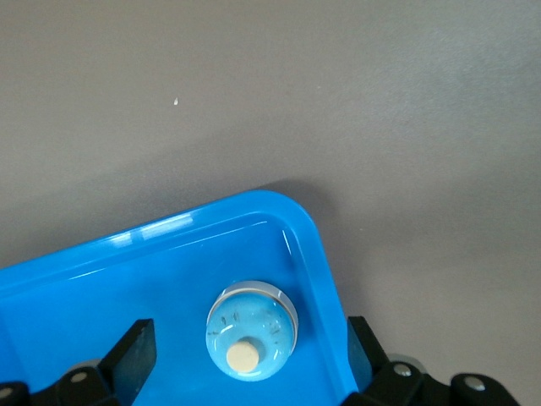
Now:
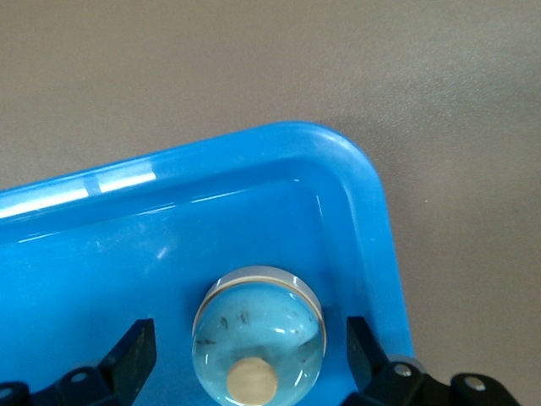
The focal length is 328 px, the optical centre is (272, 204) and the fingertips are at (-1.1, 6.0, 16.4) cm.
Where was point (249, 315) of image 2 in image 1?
[239, 314]
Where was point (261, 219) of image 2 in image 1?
[248, 248]
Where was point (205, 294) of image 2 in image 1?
[215, 301]
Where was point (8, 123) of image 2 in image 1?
[77, 195]
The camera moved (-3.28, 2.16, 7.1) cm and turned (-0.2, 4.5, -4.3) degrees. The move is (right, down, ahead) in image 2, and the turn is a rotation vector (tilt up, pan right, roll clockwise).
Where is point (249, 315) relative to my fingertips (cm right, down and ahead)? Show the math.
Same point in image 1: (239, 314)
Lens distortion: small
With the camera's turn undone = (239, 314) rotated by (0.2, -4.5, 4.3) degrees = (205, 310)
Shift in x = 205 - 249 = -44 px
Pixels from centre = 205 - 272 = -67 px
Depth = (focal length × move right - pixels from centre × move ahead) / shift = (328 × (-3.28) - (-67) × 7.1) / (-44) = (-1075.84 - (-475.7)) / (-44) = -600.14 / (-44) = 13.6 cm
Right of the camera = (x - centre x) × depth / focal length = (249 - 272) × 13.6 / 328 = -1.0 cm
Down from the camera = (y - centre y) × depth / focal length = (315 - 204) × 13.6 / 328 = 4.6 cm
Offset = (right, down, depth) - fingertips = (-1.0, 4.6, 13.6) - (-1.1, 6.0, 16.4) = (0.1, -1.4, -2.8) cm
Would the fingertips close on that exact spot? maybe
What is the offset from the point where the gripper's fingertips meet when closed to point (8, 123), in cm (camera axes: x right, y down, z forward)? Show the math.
Same point in image 1: (77, 195)
Lens distortion: small
With the camera's turn undone = (77, 195) rotated by (0.2, -4.5, 4.3) degrees = (42, 177)
Shift in y = 177 - 123 = 54 px
Pixels from centre = 177 - 204 = -27 px
Depth = (focal length × move down - pixels from centre × move ahead) / shift = (328 × 2.16 - (-27) × 7.1) / 54 = (708.48 - (-191.7)) / 54 = 900.18 / 54 = 16.7 cm
Right of the camera ≈ -13.6 cm
Down from the camera ≈ -4.2 cm
Offset = (right, down, depth) - fingertips = (-13.6, -4.2, 16.7) - (-1.1, 6.0, 16.4) = (-12.5, -10.2, 0.3) cm
Would the fingertips close on that exact spot? no
